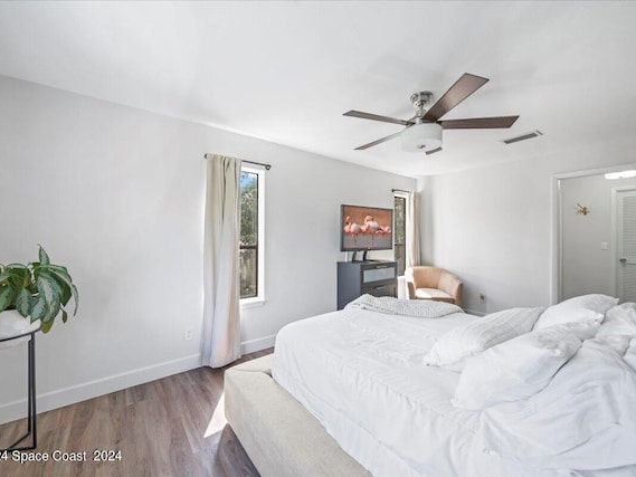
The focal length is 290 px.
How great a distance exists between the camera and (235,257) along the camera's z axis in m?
3.05

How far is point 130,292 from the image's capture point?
2559 millimetres

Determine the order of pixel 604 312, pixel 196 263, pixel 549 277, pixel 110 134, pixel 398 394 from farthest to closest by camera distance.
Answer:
pixel 549 277
pixel 196 263
pixel 110 134
pixel 604 312
pixel 398 394

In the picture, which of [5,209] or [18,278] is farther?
[5,209]

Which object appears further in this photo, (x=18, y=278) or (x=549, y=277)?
(x=549, y=277)

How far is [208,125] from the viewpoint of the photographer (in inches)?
117

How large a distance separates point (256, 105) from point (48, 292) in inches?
76.8

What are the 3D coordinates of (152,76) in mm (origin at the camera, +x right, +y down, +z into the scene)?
(-1170, -1150, 2068)

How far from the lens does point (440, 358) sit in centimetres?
143

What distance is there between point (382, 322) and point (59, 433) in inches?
91.3

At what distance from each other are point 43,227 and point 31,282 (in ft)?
2.23

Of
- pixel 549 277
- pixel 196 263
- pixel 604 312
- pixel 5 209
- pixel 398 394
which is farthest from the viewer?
pixel 549 277

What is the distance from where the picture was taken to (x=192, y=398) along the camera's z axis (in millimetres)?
2382

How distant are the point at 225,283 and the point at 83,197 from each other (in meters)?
1.37

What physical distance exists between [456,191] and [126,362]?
498cm

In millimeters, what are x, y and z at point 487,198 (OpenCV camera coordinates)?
(2644, -623, 4392)

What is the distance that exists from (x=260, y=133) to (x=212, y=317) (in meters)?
2.02

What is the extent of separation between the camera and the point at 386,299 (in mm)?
2558

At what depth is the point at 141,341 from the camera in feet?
8.58

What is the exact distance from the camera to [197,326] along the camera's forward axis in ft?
9.60

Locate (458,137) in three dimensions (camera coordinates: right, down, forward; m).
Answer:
(1.62, -1.15, 3.25)

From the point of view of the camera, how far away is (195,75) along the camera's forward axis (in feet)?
6.72

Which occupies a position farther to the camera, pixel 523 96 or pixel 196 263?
pixel 196 263
